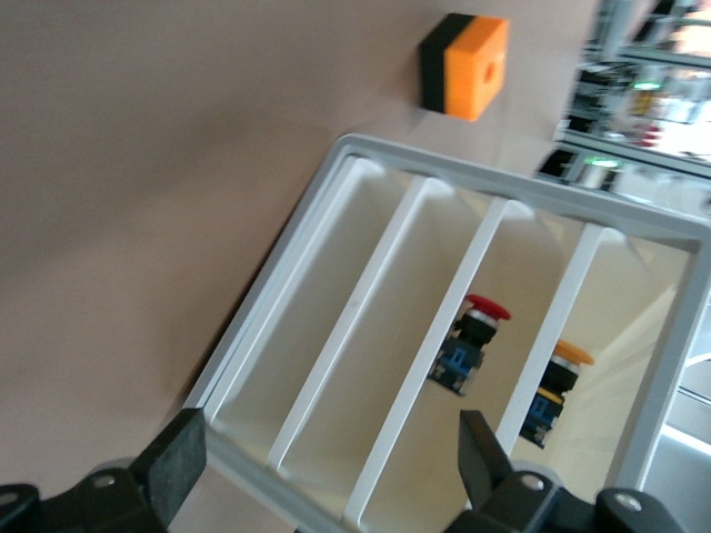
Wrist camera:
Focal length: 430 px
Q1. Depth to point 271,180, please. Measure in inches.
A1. 13.1 inches.

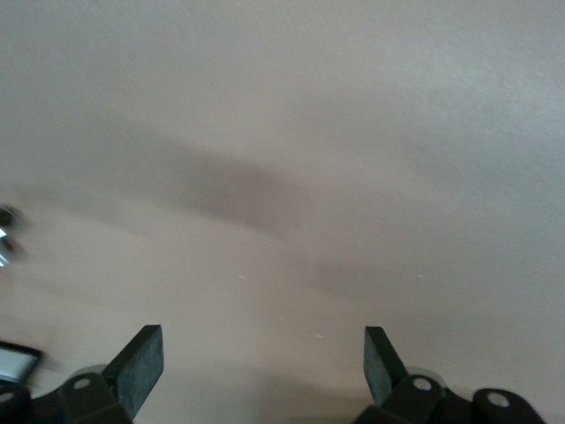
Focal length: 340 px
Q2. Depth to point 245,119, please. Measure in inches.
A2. 8.3 inches.

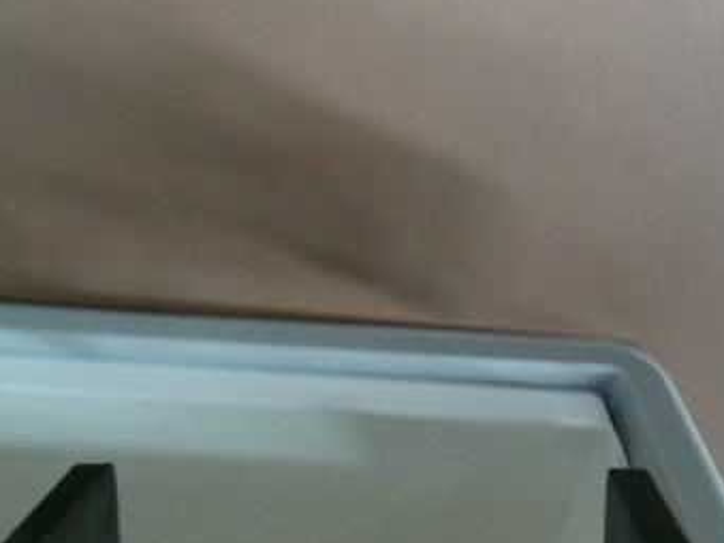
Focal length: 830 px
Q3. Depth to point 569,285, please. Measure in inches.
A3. 8.6 inches.

